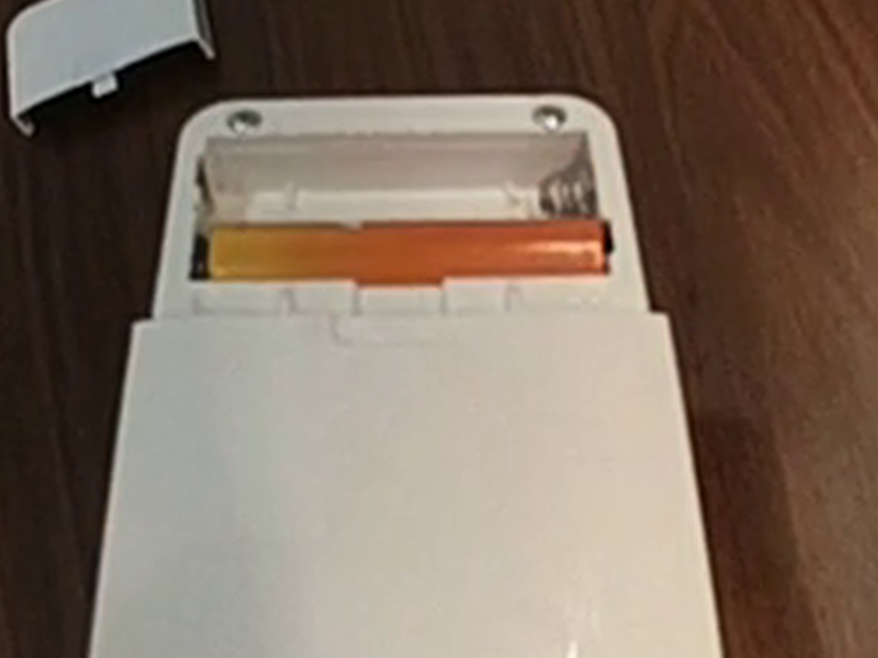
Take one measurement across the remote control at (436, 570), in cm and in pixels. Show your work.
Actual size ≈ 5.3 cm
Edges: (99, 570), (708, 570)
Size in the image = 708 - 99 = 609 px
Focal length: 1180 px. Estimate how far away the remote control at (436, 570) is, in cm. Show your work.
Distance from the camera = focal length * actual size / size in the image = 1180 * 5.3 / 609 = 10.3 cm
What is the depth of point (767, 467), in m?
0.21
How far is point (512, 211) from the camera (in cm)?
13.8
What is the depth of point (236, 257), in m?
0.13
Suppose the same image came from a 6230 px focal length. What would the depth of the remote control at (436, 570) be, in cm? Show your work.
Distance from the camera = focal length * actual size / size in the image = 6230 * 5.3 / 609 = 54.2 cm
